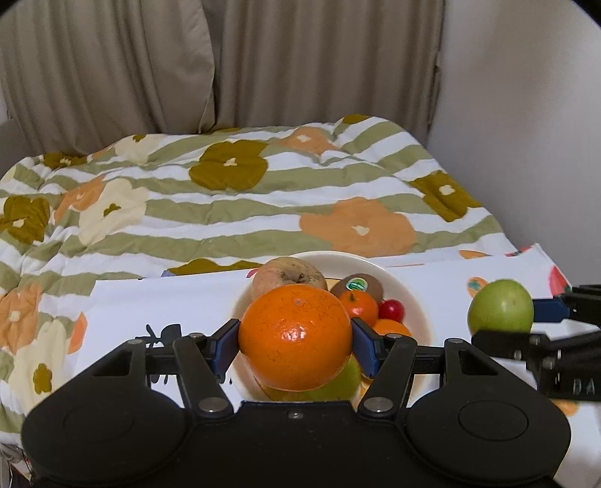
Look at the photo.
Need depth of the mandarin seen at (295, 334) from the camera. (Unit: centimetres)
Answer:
~12.0 centimetres
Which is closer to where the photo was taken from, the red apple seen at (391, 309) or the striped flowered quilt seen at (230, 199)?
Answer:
The red apple
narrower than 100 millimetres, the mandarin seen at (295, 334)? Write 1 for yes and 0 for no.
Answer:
1
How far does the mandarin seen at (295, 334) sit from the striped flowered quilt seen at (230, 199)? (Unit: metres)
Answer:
~0.683 metres
